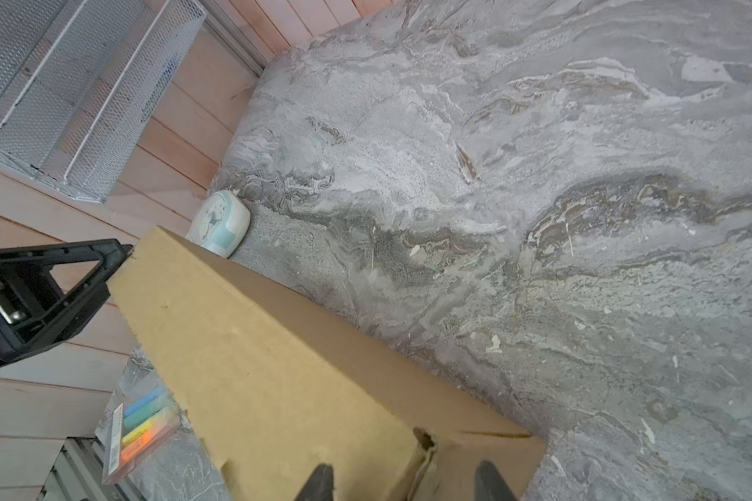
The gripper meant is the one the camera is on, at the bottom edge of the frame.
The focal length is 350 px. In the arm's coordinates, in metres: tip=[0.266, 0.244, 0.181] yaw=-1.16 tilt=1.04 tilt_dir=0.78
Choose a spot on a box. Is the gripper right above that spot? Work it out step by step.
Box: at (263, 344)
Going straight down, the gripper lands at: (412, 480)
Offset right in the image ~ -0.070 m
Offset up in the image ~ 0.048 m
Image right, in the arm's axes = (cos(yaw), sin(yaw)) = (cos(-1.16), sin(-1.16)) = (0.399, -0.917)
Image up, in the arm's axes = (-sin(yaw), cos(yaw)) = (0.917, 0.399)
Move = offset right * image right + offset up * image up = -0.070 * (0.399, -0.917) + 0.048 * (0.917, 0.399) = (0.016, 0.083) m
New position = tip + move = (0.266, 0.244) + (0.016, 0.083) = (0.282, 0.327) m
Length of the move = sqrt(0.016**2 + 0.083**2) = 0.085 m
Lined up (within 0.02 m)? 0.085 >= 0.02, so no
